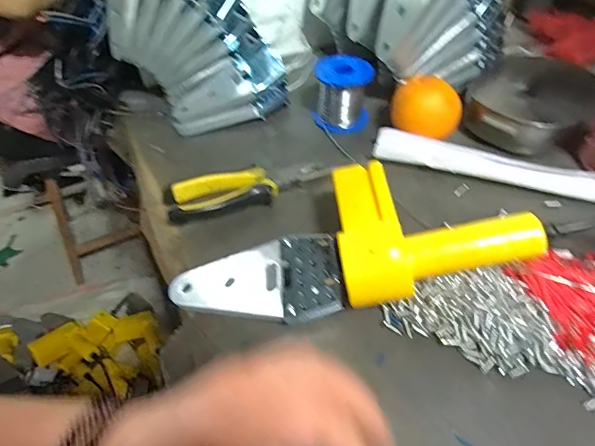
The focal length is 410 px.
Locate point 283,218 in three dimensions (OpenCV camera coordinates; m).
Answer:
(-0.013, -0.004, 0.396)

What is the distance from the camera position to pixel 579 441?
265 mm

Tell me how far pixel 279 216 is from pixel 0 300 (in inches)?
49.00

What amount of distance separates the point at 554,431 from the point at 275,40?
54.4 cm

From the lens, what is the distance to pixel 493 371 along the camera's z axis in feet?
0.963

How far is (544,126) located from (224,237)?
1.130 feet

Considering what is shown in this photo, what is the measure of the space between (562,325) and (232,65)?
0.437m

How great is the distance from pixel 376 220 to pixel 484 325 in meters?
0.111

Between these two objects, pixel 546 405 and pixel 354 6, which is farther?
pixel 354 6

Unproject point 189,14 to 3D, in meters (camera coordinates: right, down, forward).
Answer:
(-0.121, -0.233, 0.464)

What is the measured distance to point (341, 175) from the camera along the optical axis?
34.7cm

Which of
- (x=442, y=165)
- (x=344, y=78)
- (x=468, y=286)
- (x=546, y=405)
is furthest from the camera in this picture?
(x=344, y=78)

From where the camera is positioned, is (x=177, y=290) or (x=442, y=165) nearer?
(x=177, y=290)

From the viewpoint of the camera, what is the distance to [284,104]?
20.50 inches

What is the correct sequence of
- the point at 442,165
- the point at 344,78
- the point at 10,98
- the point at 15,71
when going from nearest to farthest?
the point at 442,165 < the point at 344,78 < the point at 10,98 < the point at 15,71

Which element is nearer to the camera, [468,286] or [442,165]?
[468,286]

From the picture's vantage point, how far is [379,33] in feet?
1.504

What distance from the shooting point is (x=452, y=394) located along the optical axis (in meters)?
0.287

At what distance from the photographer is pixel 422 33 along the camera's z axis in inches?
17.08

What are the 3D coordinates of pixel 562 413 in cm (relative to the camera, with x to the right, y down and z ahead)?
(17.6, 12.7, 27.5)

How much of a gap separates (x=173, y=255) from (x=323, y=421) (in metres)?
0.242

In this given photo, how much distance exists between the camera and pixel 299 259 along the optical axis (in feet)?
1.090

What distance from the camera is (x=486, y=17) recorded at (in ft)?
1.506
